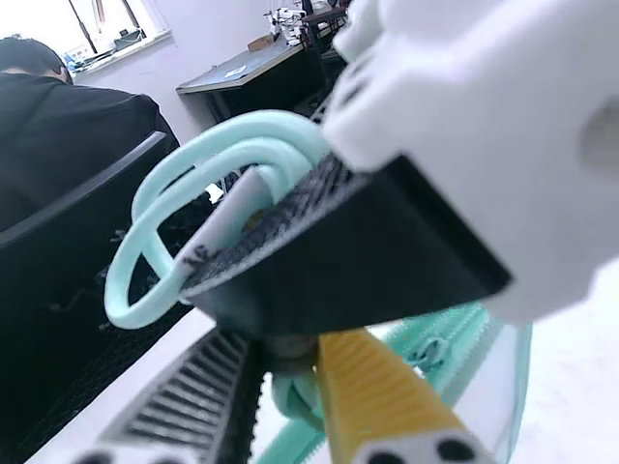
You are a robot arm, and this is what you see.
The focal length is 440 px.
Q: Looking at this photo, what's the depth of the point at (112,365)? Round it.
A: 0.67 m.
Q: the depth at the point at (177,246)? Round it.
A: 0.70 m.
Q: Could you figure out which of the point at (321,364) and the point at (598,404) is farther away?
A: The point at (598,404).
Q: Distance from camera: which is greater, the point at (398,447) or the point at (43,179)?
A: The point at (43,179).
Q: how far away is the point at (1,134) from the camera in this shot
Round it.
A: 0.65 m.
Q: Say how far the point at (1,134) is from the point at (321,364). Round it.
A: 0.74 m.
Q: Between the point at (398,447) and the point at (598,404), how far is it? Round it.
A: 0.29 m.
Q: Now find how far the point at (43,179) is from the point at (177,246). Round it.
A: 0.22 m.
